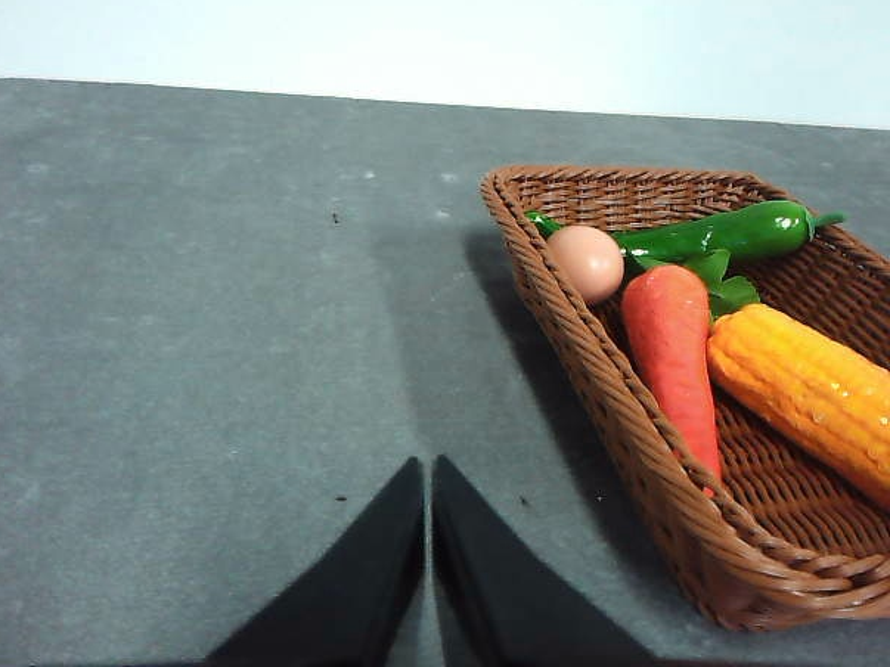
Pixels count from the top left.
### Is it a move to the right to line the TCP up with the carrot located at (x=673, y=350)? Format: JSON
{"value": true}

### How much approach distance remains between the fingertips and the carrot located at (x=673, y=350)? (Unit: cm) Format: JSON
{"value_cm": 17.1}

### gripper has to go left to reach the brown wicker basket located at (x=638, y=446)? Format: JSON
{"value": false}

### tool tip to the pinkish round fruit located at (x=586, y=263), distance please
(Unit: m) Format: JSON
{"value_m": 0.253}

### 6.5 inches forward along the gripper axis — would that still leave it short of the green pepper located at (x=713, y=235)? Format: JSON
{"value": true}

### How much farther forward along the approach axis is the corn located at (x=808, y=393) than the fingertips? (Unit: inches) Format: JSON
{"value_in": 5.7}

